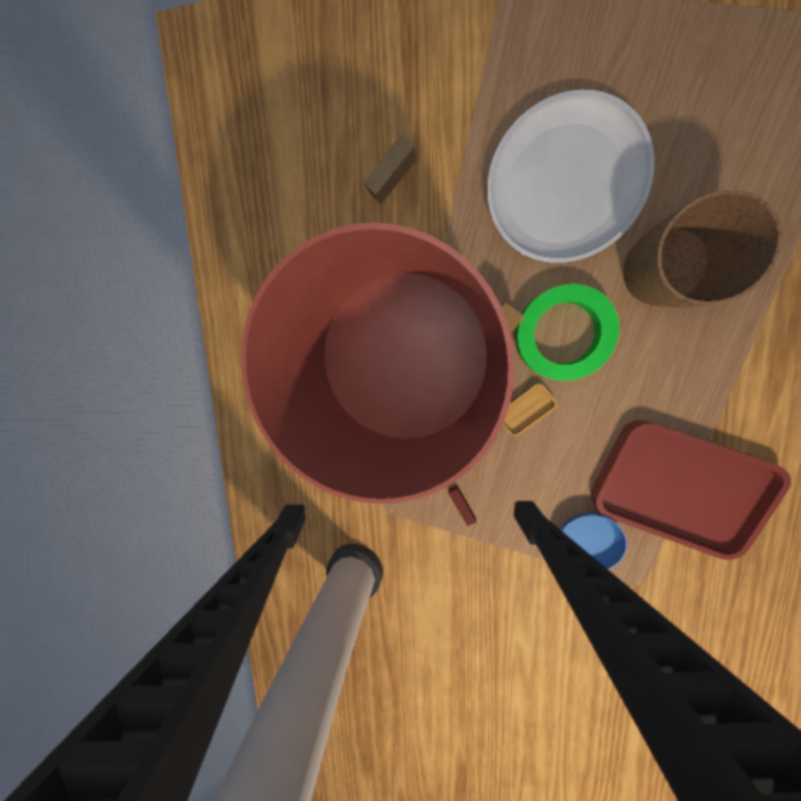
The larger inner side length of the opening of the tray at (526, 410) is 7 cm.
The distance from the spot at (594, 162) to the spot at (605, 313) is 17 cm.
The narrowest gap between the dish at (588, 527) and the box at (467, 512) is 11 cm.
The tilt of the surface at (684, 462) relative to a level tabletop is 0 deg.
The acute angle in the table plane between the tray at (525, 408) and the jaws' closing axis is 42 deg.
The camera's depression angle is 75 deg.
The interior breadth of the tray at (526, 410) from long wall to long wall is 3 cm.
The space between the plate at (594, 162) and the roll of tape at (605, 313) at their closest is 3 cm.
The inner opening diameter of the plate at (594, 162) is 17 cm.
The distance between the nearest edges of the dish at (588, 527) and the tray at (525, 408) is 13 cm.
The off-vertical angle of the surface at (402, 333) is 90 deg.
